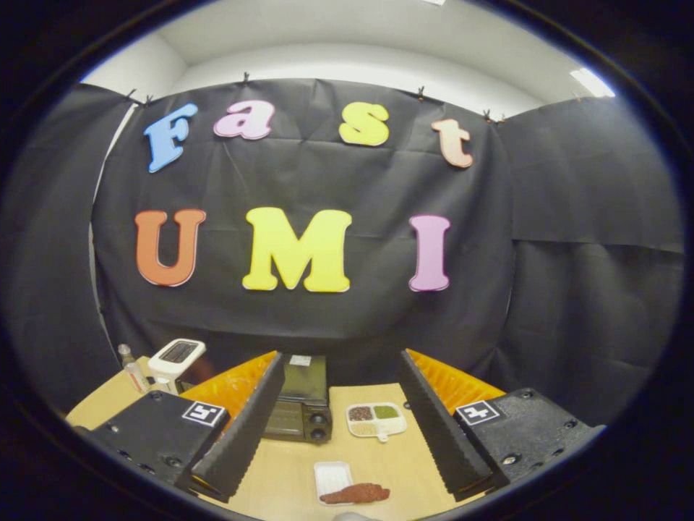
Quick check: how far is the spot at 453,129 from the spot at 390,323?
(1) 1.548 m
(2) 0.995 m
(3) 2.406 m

(2) 0.995 m

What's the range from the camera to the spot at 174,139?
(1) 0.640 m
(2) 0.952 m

(1) 0.640 m

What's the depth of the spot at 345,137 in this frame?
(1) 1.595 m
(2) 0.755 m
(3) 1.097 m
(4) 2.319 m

(2) 0.755 m

